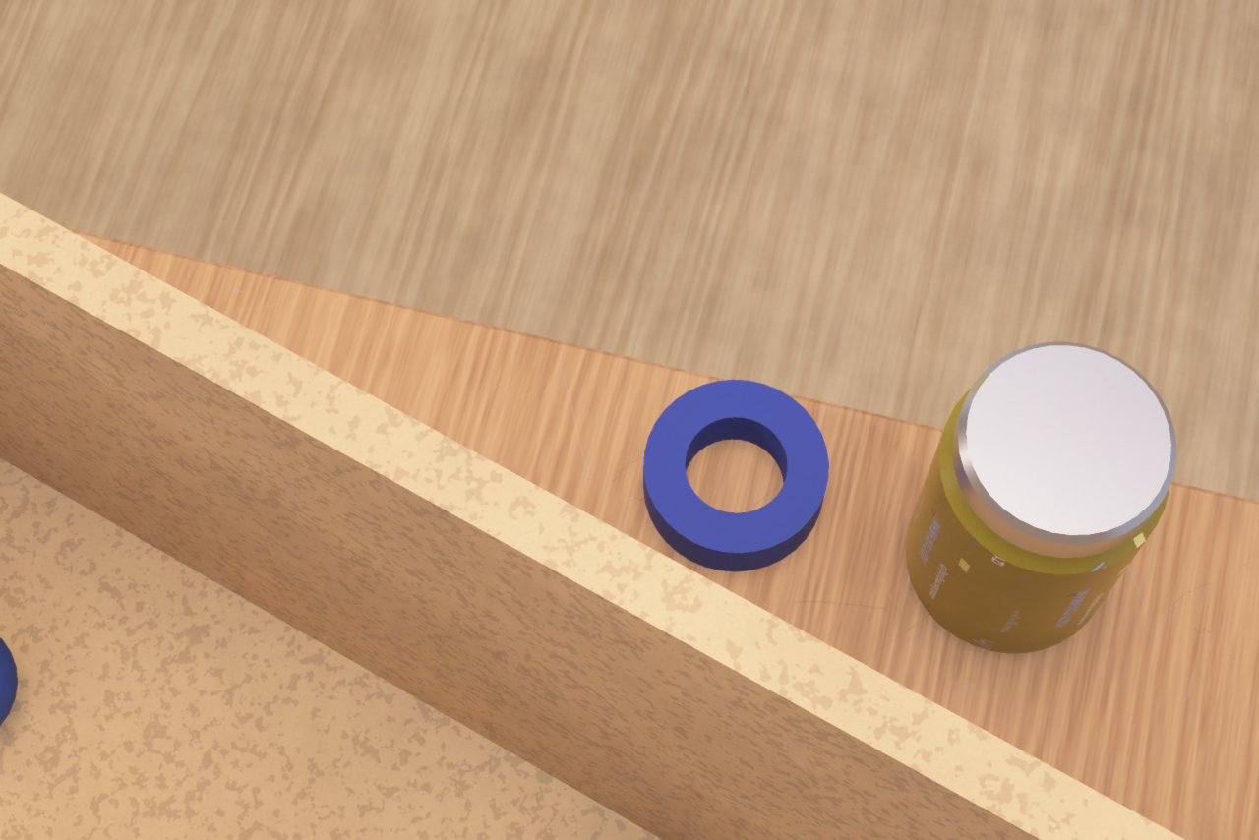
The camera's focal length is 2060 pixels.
<question>What's the as-the-crow-flies distance from the jar at pixel (1039, 496) to the surface at (217, 81)? Roughly is fine.</question>
<answer>about 111 cm</answer>
<question>Going by depth from the camera, is the surface at (217, 81) the nearer one relative to the jar at pixel (1039, 496)?</question>
<answer>nope</answer>
<question>Let me know how far beyond the surface at (639, 636) the surface at (1051, 545) sits along the viewing direction. Roughly is fine.</question>
<answer>about 12 cm</answer>
<question>Which is closer to the camera if you compare the surface at (459, 625) and the surface at (983, 254)?</question>
<answer>the surface at (459, 625)</answer>
<question>Please tell me the depth of the surface at (919, 520) as seen from the camera. Roughly is fine.</question>
<answer>about 61 cm</answer>
<question>how far apart the surface at (919, 520) and the surface at (749, 535)
Roughly is fine.</question>
<answer>about 5 cm</answer>
<question>dist the surface at (459, 625) to the surface at (639, 636)? Roughly is fine.</question>
<answer>about 9 cm</answer>
<question>How far from the surface at (983, 254) is the surface at (1051, 545)? Roughly is fine.</question>
<answer>about 96 cm</answer>
